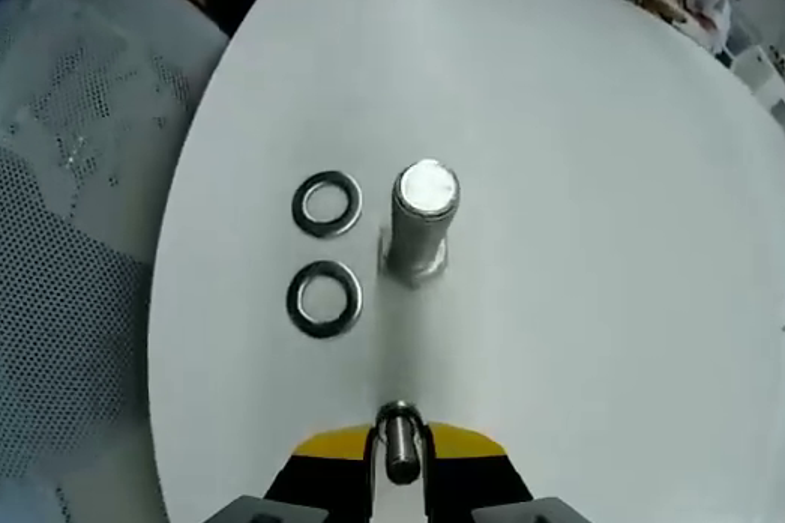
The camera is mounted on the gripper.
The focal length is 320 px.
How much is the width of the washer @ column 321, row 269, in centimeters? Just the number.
3.5

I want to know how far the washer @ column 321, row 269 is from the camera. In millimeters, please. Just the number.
149

